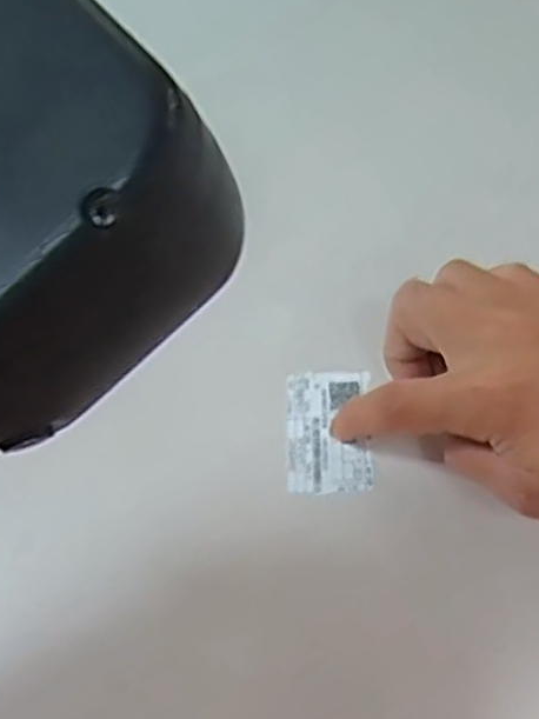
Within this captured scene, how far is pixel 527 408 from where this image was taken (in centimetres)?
30.7

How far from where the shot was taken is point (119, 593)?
357 millimetres

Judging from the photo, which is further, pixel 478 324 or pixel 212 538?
pixel 212 538

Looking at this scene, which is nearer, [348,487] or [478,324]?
[478,324]

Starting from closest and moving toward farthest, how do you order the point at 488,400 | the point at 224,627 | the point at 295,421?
the point at 488,400 < the point at 224,627 < the point at 295,421

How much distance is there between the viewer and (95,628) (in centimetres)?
35.1

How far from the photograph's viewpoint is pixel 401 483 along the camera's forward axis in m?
0.37

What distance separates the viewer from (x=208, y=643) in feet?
1.13

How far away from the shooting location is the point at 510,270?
14.49 inches

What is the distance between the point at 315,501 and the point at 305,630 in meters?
0.06

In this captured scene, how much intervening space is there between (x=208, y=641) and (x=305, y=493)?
0.07 metres

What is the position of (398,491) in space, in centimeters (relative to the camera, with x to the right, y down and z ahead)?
(5.6, 5.7, 36.8)

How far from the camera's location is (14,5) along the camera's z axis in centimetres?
10.4

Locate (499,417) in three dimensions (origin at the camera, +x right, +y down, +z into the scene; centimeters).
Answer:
(8.5, 2.1, 31.5)

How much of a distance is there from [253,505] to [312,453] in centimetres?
3.5

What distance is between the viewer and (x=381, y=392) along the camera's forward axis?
0.34 meters

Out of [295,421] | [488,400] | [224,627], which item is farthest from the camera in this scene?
[295,421]

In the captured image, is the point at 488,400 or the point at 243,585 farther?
the point at 243,585

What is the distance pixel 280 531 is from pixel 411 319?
10.5 cm

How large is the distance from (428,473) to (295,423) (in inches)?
2.50

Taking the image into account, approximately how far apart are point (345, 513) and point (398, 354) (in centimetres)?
7.2

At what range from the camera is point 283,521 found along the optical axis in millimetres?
367

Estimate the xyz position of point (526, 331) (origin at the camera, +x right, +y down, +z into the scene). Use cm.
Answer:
(9.7, -1.1, 32.2)
